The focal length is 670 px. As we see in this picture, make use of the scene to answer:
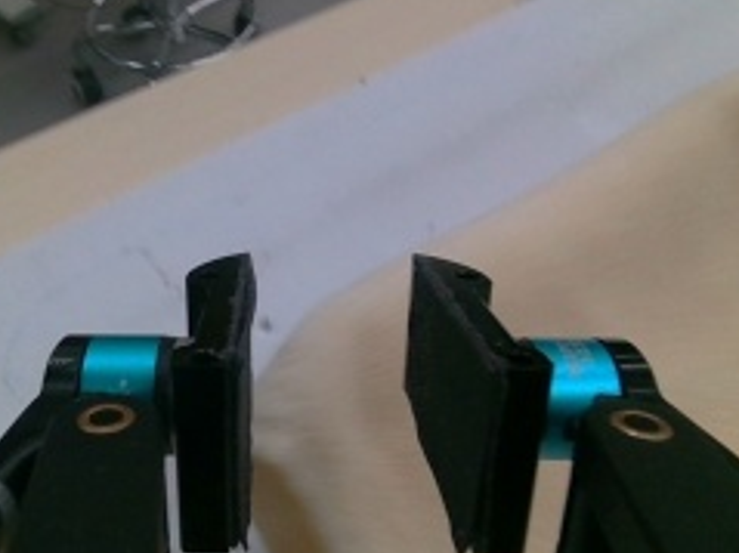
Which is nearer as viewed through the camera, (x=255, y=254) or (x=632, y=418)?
(x=632, y=418)

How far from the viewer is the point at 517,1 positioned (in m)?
0.391

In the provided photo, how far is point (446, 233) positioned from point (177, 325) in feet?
0.386

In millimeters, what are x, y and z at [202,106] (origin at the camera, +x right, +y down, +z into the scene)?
(-84, -85, 328)

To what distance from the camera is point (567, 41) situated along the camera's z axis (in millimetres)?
371

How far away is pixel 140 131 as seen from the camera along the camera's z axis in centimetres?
31.5

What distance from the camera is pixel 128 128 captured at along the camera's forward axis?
0.317 metres

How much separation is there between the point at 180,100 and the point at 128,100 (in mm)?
28

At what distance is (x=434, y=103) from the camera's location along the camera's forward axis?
0.335 meters

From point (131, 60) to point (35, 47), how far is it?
285mm

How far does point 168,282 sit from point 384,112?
13.7 centimetres

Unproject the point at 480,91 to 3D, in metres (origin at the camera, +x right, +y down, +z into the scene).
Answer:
(0.053, -0.091, 0.344)

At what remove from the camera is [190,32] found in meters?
1.212

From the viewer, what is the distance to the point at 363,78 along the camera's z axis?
344 millimetres

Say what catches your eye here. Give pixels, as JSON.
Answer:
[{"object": "beige towel", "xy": [675, 248]}]

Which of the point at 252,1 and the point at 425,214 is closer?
the point at 425,214

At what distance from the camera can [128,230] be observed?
0.276m

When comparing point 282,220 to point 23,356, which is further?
point 282,220
